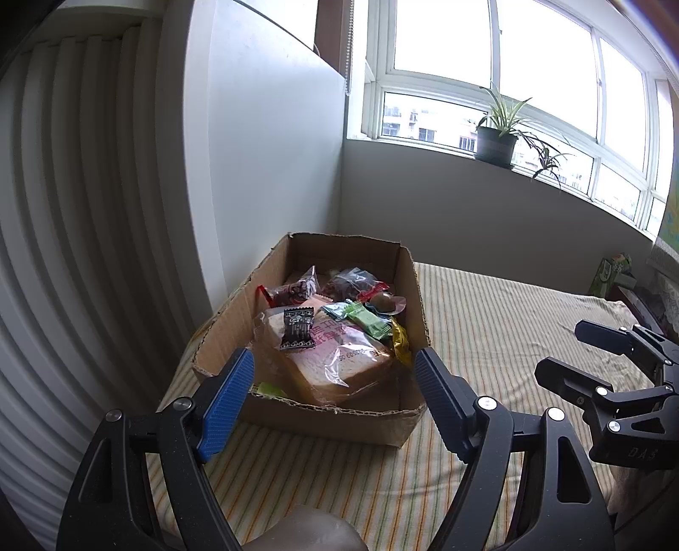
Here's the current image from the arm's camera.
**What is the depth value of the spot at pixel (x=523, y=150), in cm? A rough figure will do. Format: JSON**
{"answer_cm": 115}

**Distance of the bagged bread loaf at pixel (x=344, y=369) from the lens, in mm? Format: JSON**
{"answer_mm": 185}

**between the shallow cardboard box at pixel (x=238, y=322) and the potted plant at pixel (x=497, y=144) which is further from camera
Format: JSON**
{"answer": "potted plant"}

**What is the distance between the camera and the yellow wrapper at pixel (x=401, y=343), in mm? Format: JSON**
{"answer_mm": 204}

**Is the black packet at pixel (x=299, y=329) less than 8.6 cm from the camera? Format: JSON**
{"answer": false}

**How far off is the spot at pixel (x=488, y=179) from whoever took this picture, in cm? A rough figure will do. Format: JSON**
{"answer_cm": 66}

